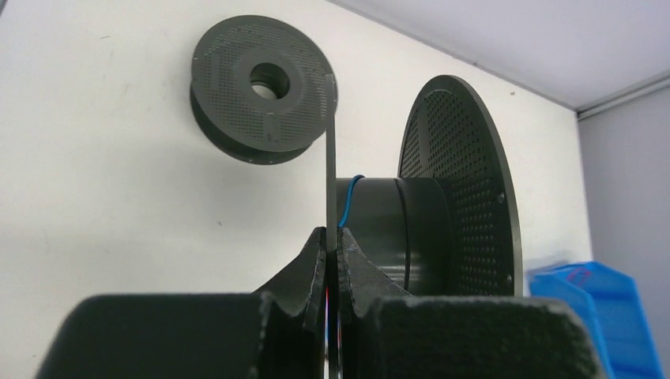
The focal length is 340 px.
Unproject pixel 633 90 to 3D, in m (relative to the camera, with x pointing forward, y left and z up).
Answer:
(0.768, -0.667, 0.235)

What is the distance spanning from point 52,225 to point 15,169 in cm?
7.4

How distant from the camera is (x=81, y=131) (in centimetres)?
41.3

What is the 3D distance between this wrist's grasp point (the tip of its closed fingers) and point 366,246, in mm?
21

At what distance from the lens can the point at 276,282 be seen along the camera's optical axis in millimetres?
84

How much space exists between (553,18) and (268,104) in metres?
0.552

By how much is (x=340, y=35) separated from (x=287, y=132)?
0.266 metres

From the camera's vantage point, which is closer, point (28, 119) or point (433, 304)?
point (433, 304)

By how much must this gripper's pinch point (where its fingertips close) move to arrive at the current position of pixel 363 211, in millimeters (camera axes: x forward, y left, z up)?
(20, -13, 10)

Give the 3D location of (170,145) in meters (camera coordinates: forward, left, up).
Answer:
(0.451, 0.224, 0.064)

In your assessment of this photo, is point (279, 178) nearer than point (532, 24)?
Yes

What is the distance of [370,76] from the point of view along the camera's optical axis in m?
0.616

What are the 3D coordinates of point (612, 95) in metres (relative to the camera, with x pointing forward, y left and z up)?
(0.796, -0.643, 0.232)

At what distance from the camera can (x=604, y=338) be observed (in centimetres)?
67.7

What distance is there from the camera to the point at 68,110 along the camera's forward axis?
41.2 cm

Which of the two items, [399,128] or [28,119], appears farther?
[399,128]

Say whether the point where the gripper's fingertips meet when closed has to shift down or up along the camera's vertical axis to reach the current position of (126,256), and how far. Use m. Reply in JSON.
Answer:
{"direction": "down", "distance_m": 0.056}

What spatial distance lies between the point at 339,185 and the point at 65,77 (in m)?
0.438

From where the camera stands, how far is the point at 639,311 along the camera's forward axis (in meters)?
0.631

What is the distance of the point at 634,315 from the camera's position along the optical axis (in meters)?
0.637

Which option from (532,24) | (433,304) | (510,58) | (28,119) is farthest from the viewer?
(510,58)

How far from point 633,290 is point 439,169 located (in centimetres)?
70.7

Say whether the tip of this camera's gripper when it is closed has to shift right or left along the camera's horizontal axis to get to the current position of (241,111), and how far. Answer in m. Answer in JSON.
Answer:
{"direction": "left", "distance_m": 0.123}

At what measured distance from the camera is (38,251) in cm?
37.1

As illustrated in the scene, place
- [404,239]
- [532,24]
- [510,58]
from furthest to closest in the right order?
[510,58], [532,24], [404,239]

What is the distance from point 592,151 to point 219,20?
34.54 inches

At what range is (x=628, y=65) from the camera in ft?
2.309
